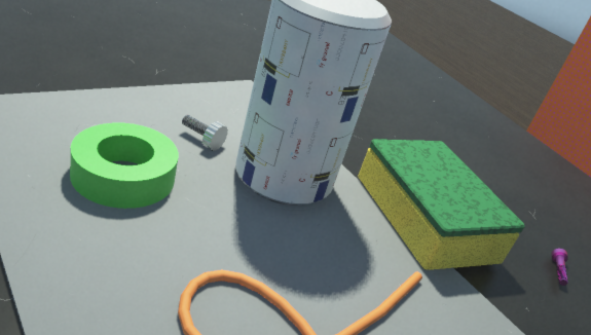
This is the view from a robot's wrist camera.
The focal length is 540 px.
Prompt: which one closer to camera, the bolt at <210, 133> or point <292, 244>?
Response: Point <292, 244>.

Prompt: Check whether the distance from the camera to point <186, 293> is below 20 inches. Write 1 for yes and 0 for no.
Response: 1

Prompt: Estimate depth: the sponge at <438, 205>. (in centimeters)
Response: 31.5 centimeters.

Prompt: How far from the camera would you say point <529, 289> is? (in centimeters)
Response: 32.9 centimeters.

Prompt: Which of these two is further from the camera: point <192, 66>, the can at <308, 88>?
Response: Point <192, 66>.

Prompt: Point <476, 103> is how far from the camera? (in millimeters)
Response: 567 millimeters.

